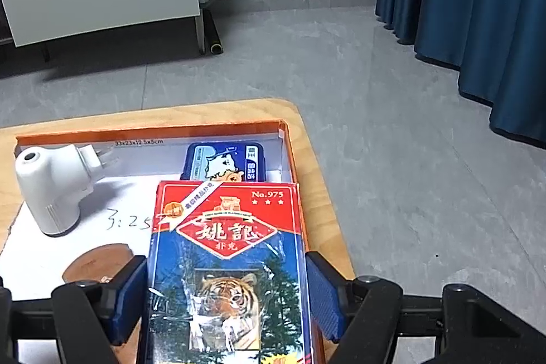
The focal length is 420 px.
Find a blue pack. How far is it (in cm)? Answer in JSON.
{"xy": [209, 161], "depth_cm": 29.6}
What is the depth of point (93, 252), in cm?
27.1
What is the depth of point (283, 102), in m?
0.41
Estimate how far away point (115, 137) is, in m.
0.32
